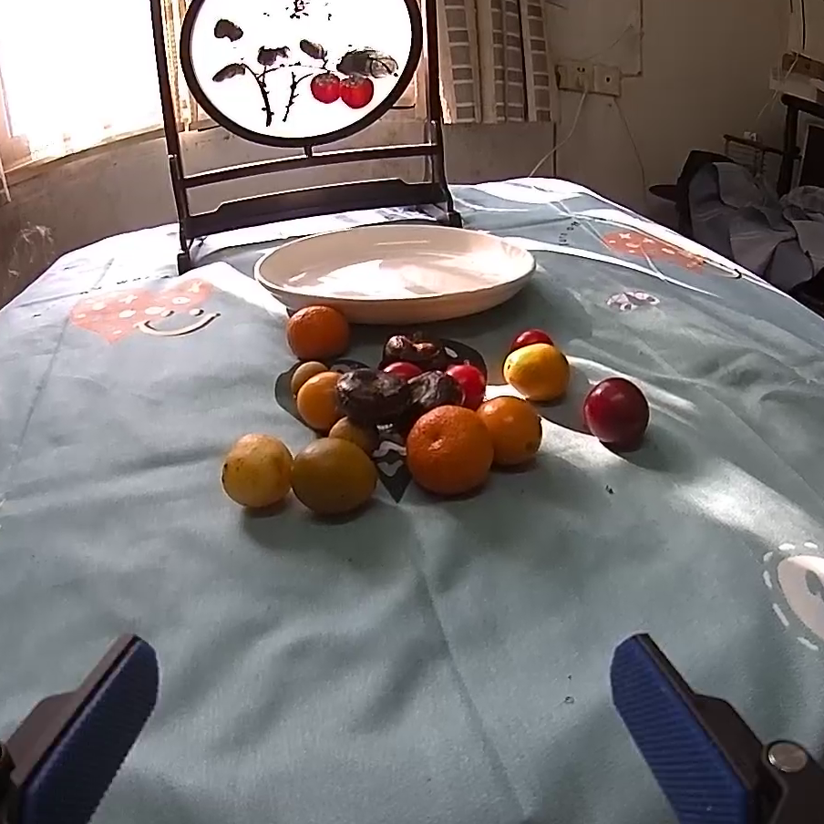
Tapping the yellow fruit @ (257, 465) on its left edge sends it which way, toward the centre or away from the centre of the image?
toward the centre
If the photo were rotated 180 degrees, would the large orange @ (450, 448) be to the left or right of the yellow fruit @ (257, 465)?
left
